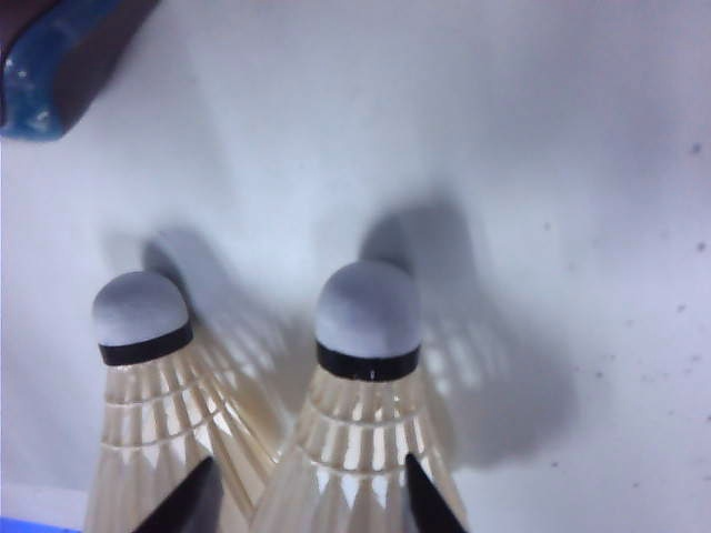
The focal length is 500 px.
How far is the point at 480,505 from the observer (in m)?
0.174

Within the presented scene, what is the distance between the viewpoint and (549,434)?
0.480ft

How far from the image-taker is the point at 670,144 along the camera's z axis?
9.8cm

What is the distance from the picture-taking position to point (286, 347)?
0.166m

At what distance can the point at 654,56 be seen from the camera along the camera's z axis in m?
0.091

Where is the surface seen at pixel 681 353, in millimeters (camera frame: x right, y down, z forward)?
(75, 21, 119)

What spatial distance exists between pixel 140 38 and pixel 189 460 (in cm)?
11.4

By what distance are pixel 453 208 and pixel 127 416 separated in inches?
4.33

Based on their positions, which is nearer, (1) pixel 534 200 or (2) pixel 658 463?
(1) pixel 534 200

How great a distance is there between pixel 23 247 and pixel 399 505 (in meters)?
0.163

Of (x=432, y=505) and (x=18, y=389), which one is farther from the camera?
(x=18, y=389)

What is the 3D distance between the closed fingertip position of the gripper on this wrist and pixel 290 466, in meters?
0.038

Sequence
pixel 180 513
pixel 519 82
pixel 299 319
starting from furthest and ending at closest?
pixel 299 319
pixel 519 82
pixel 180 513

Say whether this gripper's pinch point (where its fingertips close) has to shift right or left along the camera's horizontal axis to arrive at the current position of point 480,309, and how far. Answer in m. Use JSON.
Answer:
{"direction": "right", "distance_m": 0.040}

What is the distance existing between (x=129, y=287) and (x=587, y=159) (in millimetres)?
126

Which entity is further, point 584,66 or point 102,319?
point 102,319

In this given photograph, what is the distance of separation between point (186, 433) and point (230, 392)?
42 mm

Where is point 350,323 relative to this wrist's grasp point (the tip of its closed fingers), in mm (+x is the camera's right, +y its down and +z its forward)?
(6, -24, 19)

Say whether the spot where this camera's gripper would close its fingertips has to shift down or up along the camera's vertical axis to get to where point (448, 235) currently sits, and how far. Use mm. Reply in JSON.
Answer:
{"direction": "up", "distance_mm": 44}

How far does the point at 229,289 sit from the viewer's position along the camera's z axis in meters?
0.161

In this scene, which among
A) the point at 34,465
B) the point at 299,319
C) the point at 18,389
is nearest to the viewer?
the point at 299,319

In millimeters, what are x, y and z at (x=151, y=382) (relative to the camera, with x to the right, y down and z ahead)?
(-61, 34, 147)

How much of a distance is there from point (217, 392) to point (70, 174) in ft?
0.271

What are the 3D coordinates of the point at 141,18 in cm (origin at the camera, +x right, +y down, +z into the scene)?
(-5.1, -5.8, 11.8)

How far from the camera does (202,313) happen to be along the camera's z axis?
0.172m

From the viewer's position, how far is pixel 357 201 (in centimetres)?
12.9

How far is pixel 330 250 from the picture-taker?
0.458 ft
